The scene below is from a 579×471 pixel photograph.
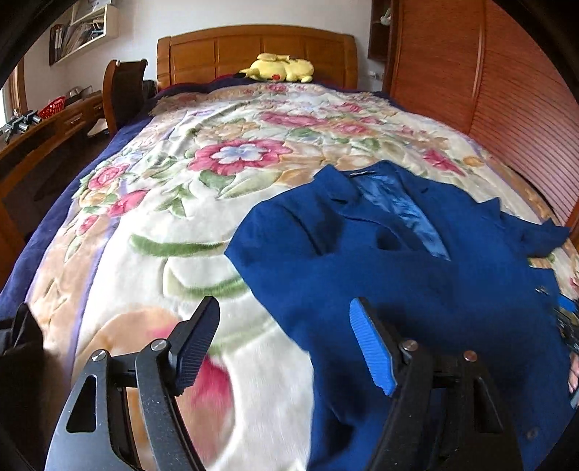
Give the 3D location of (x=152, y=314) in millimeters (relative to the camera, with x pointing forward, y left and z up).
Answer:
(167, 123, -70)

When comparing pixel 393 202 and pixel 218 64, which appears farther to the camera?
pixel 218 64

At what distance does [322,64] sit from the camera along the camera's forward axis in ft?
4.107

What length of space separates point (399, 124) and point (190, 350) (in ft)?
3.055

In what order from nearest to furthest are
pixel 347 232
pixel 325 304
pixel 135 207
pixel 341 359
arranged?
pixel 341 359 < pixel 325 304 < pixel 347 232 < pixel 135 207

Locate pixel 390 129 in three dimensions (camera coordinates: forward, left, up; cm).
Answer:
(65.1, -34.5, 36.1)

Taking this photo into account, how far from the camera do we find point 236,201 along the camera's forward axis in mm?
296

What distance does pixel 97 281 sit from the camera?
7.26 inches

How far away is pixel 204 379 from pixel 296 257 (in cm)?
12.8

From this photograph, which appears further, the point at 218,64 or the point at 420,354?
the point at 218,64

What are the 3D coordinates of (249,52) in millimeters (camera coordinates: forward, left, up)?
(1104, 249, 1207)

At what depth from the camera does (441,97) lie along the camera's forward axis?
81.6 cm

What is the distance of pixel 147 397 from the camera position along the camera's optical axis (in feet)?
0.138

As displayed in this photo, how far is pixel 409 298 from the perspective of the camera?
6.24 inches

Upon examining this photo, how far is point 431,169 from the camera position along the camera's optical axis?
0.439 metres

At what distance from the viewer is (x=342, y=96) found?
1089 millimetres

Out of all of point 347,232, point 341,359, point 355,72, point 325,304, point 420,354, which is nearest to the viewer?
point 420,354

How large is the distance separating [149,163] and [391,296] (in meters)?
0.502

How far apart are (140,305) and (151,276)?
36 millimetres

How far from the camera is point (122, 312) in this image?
16.3cm

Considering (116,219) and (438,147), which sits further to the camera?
(438,147)

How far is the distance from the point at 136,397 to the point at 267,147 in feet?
1.503

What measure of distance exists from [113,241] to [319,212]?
0.268 meters
